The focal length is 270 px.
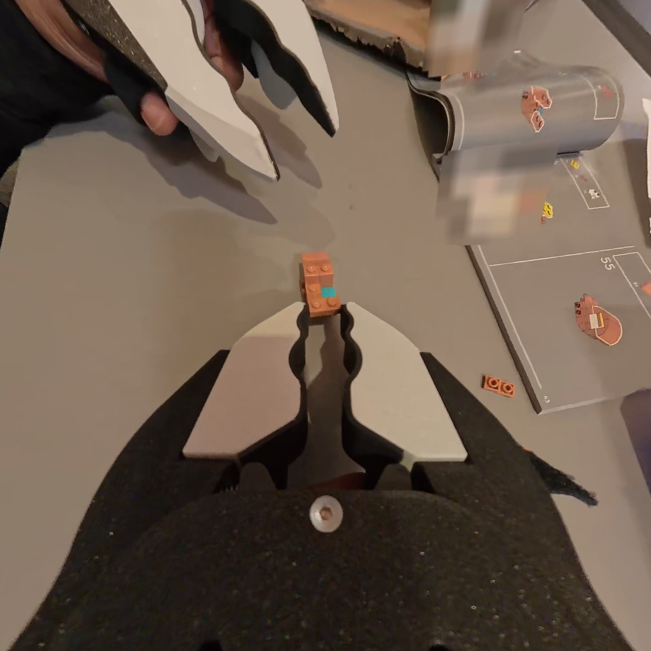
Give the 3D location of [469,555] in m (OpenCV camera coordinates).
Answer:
(0.024, 0.038, 0.045)

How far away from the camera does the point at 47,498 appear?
0.128 metres

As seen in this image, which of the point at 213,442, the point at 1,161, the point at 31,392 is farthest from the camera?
the point at 1,161

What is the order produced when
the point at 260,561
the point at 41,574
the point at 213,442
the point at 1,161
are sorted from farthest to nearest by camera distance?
the point at 1,161 > the point at 41,574 > the point at 213,442 > the point at 260,561

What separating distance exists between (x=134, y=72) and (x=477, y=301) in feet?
0.706

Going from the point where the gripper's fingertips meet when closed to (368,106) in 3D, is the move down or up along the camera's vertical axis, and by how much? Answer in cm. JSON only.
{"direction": "up", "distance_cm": 17.9}

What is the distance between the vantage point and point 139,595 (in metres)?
0.040

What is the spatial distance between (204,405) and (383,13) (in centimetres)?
41.0

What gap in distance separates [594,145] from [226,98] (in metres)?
0.266

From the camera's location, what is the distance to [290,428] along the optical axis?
0.226ft

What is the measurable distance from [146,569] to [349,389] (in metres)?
0.055

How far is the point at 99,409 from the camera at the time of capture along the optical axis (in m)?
0.142

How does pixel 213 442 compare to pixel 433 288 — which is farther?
pixel 433 288

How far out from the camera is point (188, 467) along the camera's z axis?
0.198 feet

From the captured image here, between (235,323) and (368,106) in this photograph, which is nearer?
(235,323)

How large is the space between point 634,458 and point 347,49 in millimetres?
384

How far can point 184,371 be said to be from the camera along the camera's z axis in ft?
0.497

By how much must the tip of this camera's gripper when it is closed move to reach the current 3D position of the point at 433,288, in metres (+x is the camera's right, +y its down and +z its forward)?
(0.071, -0.015, 0.035)

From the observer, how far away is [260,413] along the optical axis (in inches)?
2.86

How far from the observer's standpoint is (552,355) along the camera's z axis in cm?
16.4

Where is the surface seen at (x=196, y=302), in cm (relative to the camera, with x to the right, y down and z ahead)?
(-7.8, -1.4, 16.6)

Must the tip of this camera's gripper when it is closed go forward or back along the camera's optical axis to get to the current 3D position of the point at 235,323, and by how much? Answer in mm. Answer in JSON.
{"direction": "forward", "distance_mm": 19}

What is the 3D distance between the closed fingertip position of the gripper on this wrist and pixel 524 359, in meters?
0.123

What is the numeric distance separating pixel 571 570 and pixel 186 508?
0.068m

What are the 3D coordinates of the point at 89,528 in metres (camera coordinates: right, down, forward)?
(-0.044, 0.037, 0.050)

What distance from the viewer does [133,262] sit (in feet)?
0.563
